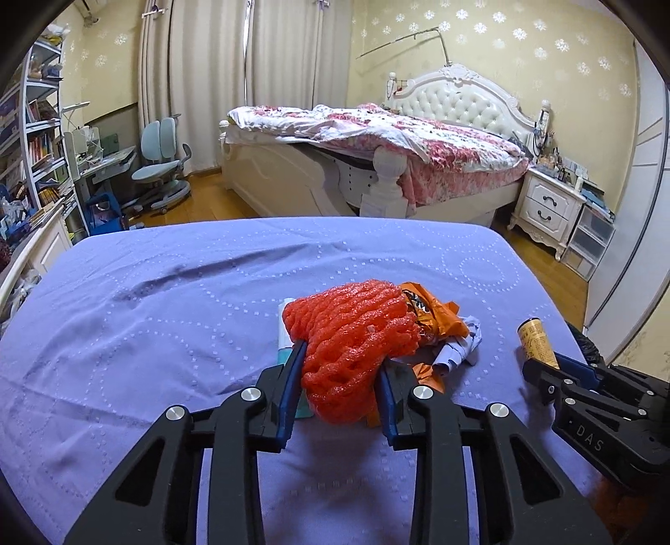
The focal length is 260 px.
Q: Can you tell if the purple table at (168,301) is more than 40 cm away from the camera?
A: No
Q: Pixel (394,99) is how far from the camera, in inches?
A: About 98.2 in
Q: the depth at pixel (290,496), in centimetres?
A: About 10.6 cm
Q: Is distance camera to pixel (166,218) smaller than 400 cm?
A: Yes
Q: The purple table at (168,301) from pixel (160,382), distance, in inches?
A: About 3.6 in
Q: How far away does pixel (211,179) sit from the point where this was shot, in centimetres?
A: About 235.1 cm
